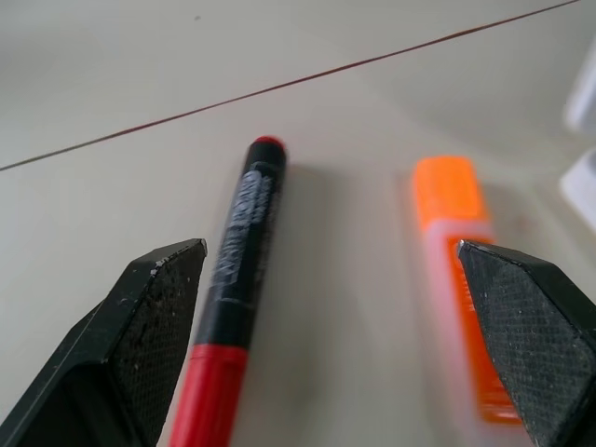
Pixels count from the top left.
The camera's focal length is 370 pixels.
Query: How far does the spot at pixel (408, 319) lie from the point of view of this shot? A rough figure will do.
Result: 14 centimetres.
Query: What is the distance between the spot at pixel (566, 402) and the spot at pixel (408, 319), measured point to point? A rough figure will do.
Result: 8 centimetres.
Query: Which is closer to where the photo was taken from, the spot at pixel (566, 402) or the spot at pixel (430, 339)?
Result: The spot at pixel (566, 402).
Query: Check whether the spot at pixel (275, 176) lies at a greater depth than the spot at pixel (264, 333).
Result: Yes.
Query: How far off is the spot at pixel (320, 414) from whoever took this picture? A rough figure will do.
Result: 12 centimetres.
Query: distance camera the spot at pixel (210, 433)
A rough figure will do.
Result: 11 centimetres.
